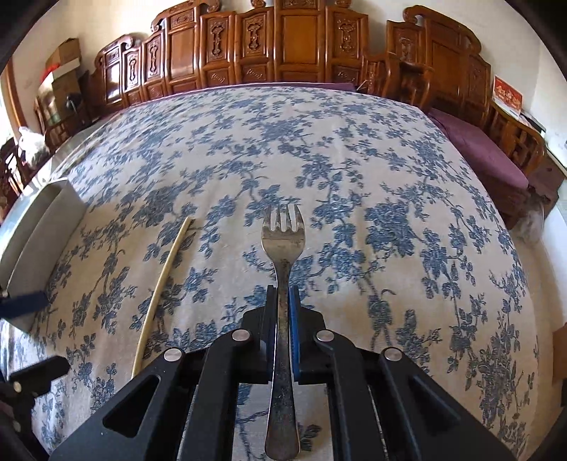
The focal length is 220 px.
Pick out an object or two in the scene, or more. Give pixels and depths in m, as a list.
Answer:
- metal fork (282, 284): 0.121 m
- tabletop (354, 160): 0.239 m

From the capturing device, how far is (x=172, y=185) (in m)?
0.22

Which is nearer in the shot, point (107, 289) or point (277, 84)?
point (107, 289)

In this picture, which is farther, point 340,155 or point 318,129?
point 318,129

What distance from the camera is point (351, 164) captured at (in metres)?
0.23

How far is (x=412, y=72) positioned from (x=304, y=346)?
854 mm

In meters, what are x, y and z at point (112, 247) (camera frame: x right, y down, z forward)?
(-0.170, 0.008, 0.170)

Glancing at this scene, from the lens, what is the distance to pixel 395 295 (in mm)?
137

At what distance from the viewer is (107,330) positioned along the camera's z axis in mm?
121

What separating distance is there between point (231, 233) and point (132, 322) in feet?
0.36

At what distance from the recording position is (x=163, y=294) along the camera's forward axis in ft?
0.47

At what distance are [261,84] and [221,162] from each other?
94.2 centimetres

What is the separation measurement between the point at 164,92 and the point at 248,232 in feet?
4.86

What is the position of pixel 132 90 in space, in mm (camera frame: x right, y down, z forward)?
(-1089, -1076, 1017)

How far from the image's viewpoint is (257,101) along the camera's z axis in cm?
38.9

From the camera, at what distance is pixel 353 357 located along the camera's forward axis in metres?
0.07

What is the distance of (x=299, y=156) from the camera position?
0.800ft

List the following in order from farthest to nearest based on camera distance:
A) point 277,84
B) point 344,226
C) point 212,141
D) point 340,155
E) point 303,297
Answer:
point 277,84, point 212,141, point 340,155, point 344,226, point 303,297
